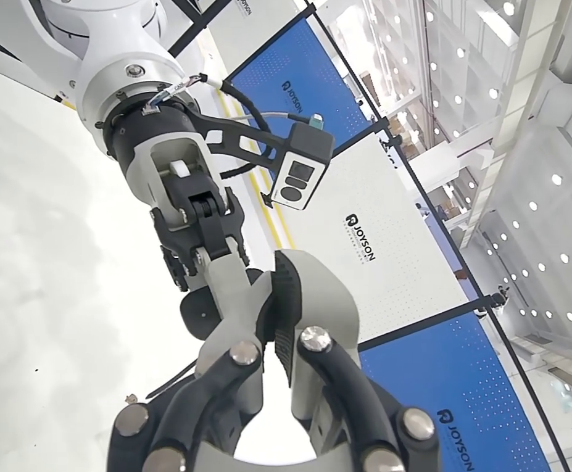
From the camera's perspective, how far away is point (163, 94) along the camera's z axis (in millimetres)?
185

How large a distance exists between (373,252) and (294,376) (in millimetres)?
1608

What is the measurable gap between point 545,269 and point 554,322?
1169 millimetres

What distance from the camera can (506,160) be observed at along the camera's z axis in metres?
4.49

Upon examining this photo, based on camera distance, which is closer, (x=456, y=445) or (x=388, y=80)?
(x=456, y=445)

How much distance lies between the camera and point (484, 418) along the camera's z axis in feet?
4.49

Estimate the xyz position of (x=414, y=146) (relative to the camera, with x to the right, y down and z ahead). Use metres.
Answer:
(2.335, -1.655, 5.502)

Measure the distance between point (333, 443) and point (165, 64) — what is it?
235 millimetres

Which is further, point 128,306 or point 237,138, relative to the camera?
point 128,306

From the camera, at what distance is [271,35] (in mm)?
2066

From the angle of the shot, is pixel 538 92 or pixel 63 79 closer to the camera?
pixel 63 79

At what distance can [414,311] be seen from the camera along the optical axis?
1.51 meters

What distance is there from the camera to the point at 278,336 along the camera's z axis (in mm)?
106

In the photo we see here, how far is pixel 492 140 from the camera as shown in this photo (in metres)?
4.20

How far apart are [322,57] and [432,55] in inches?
156.43

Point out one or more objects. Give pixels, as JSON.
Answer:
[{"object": "zip tie", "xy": [175, 378]}]

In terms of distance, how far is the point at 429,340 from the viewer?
1.50 m

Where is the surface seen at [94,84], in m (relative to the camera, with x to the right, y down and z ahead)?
(-0.122, -0.096, 0.188)
